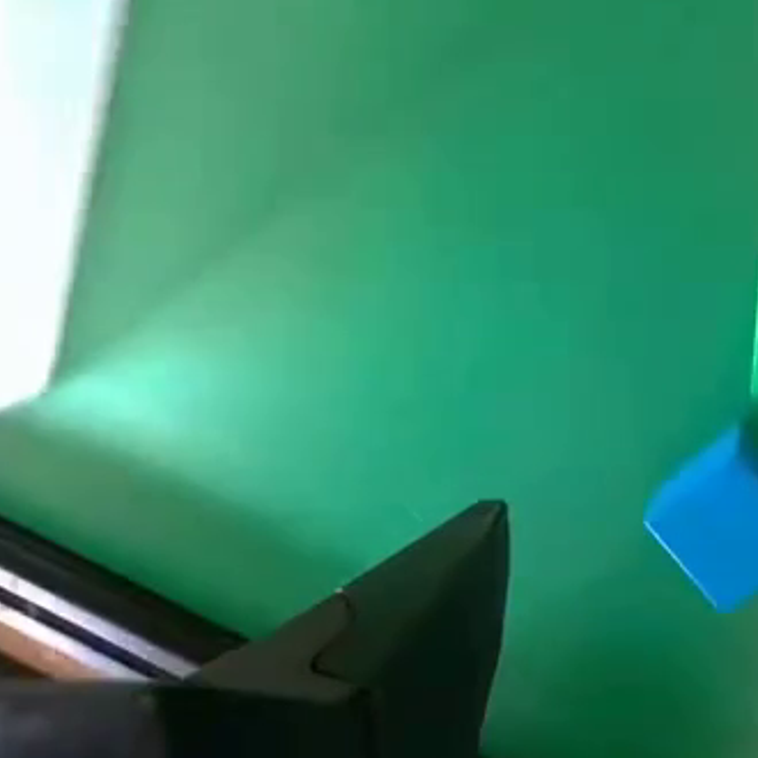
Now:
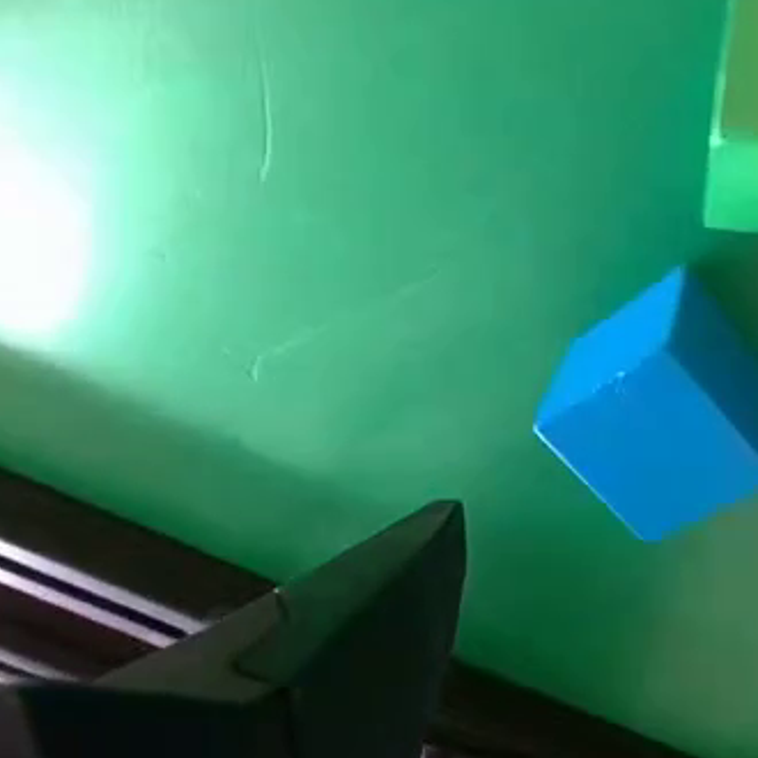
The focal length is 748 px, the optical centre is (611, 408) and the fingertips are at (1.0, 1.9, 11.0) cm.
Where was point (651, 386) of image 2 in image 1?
[726, 483]
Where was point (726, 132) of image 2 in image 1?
out of view
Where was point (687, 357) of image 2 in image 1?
[749, 463]
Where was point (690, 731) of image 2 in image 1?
out of view
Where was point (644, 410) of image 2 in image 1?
[722, 501]
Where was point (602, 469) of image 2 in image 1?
[691, 544]
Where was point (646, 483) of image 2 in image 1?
[725, 556]
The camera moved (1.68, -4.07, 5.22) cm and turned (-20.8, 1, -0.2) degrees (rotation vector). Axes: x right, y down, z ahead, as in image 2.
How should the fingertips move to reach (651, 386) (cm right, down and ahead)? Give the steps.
Match in image 1: (726, 483)
Lens distortion: small
Without the rotation = (726, 483) rotated by (20.8, -1, 0.2) degrees = (716, 207)
Shift in y = 207 - 386 = -179 px
Pixels from centre = 207 - 408 = -201 px
Depth = (focal length · move down - pixels from centre · move ahead) / shift = (748 · (-4.07) - (-201) · 5.22) / (-179) = (-3044.36 - (-1049.22)) / (-179) = -1995.14 / (-179) = 11.1 cm
Right of the camera = (x - centre x) · depth / focal length = (651 - 611) · 11.1 / 748 = 0.6 cm
Down from the camera = (y - centre y) · depth / focal length = (386 - 408) · 11.1 / 748 = -0.3 cm
From the fingertips = (right, down, depth) - fingertips = (0.6, -0.3, 11.1) - (1.0, 1.9, 11.0) = (-0.4, -2.2, 0.1) cm
Is that point where the fingertips would close? no
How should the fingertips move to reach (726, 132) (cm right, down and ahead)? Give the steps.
Match in image 1: out of view, so can't triangulate
Estimated depth ≈ 9.7 cm
Right of the camera = (x - centre x) · depth / focal length = (726 - 611) · 9.7 / 748 = 1.5 cm
Down from the camera = (y - centre y) · depth / focal length = (132 - 408) · 9.7 / 748 = -3.6 cm
From the fingertips = (right, down, depth) - fingertips = (1.5, -3.6, 9.7) - (1.0, 1.9, 11.0) = (0.5, -5.5, -1.3) cm
Is that point where the fingertips would close? no
